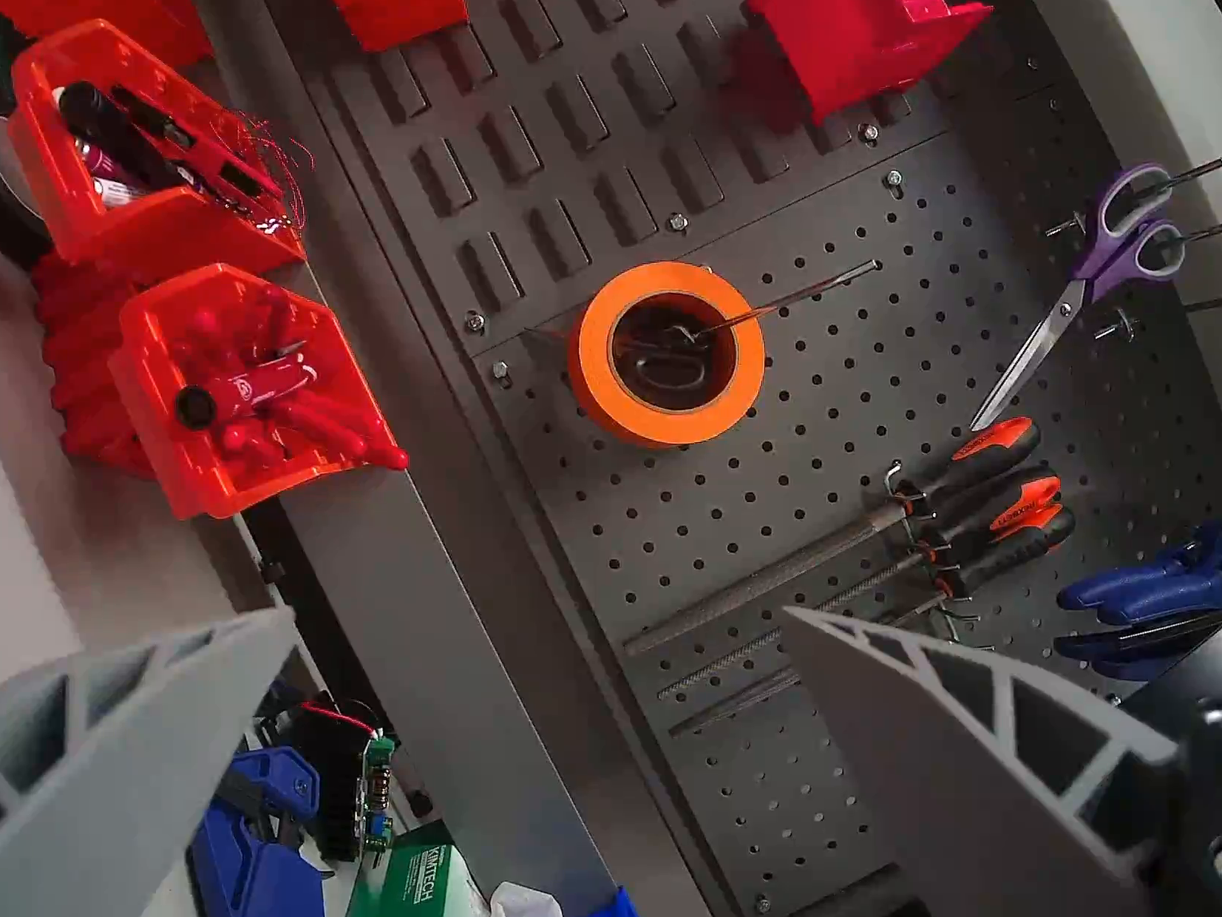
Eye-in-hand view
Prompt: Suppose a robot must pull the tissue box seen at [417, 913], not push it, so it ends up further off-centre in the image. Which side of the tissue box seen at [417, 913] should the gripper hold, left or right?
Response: left

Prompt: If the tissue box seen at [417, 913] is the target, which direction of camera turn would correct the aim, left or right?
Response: left

